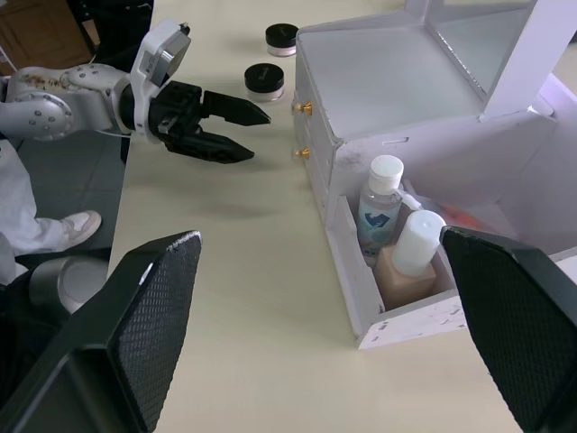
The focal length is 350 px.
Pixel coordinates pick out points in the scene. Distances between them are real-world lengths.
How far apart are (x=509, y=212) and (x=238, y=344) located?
10.74 inches

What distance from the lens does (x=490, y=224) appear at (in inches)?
13.24

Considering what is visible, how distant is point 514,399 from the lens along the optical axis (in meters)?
0.072

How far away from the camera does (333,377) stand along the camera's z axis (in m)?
0.271

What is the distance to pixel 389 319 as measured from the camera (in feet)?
0.756

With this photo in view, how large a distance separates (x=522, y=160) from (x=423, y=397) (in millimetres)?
216

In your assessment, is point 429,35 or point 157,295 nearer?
point 157,295

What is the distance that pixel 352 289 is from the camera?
0.948ft

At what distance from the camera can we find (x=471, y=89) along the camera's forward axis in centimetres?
28.3

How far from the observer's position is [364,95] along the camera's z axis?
28.4 centimetres

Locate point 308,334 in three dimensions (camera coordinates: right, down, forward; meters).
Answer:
(0.017, 0.101, 0.290)

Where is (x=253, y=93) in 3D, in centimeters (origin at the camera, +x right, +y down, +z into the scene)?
(-4.4, -15.3, 45.6)

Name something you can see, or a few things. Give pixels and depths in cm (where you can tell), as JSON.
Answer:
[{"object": "beige bottle", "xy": [411, 257], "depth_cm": 22.8}, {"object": "clear bottle", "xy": [378, 202]}]

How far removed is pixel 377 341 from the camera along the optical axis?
272mm

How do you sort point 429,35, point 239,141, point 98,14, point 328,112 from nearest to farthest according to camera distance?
point 328,112 → point 429,35 → point 239,141 → point 98,14

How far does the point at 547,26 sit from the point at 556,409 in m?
0.227

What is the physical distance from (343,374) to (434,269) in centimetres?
11.0

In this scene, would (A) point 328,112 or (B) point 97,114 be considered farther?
(B) point 97,114
